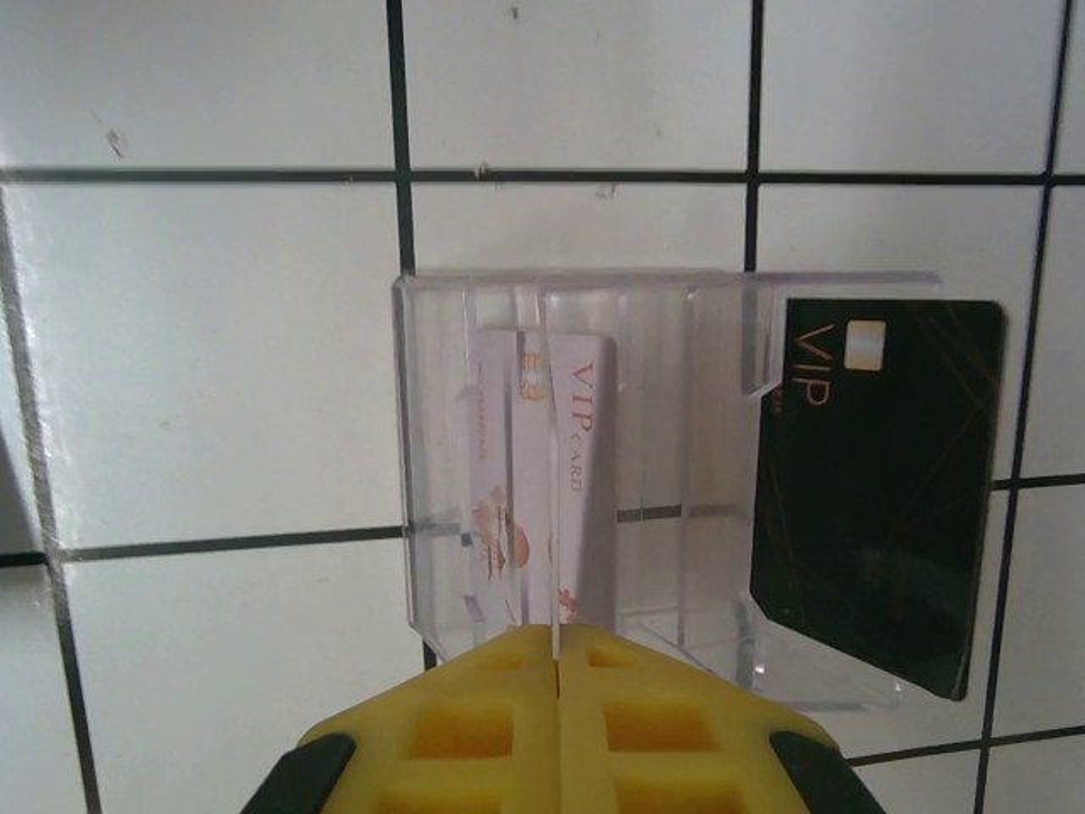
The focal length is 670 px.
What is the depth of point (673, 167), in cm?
19.0
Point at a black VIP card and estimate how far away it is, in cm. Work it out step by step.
Pixel: (879, 423)
Endpoints: (853, 655), (892, 301)
Span in the image = sqrt((892 - 853)**2 + (655 - 301)**2) = 356 px
Physical span ~ 8.3 cm
Distance = focal length * physical span / span in the image = 670 * 8.3 / 356 = 15.6 cm
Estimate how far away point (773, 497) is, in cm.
17.5
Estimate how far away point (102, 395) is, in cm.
17.6
